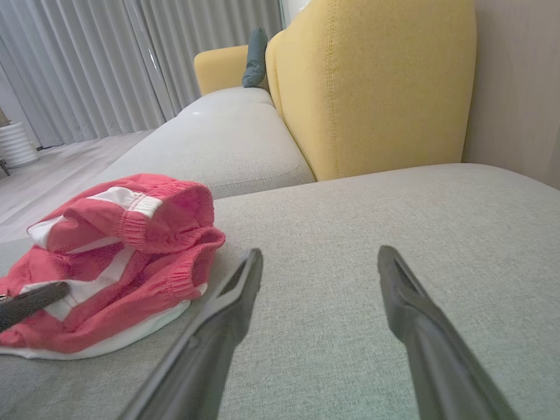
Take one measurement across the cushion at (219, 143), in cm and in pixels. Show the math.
Real size ≈ 49.9 cm
Endpoints: (114, 162), (288, 132)
Size in the image = sqrt((288 - 114)^2 + (162 - 132)^2) = 177 px
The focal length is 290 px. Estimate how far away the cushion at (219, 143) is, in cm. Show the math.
Distance from the camera = focal length * real size / size in the image = 290 * 49.9 / 177 = 81.8 cm
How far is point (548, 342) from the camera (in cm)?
18.0
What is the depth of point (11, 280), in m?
0.224
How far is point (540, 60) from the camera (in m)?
0.424
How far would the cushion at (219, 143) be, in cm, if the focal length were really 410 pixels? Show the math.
Distance from the camera = focal length * real size / size in the image = 410 * 49.9 / 177 = 115.6 cm
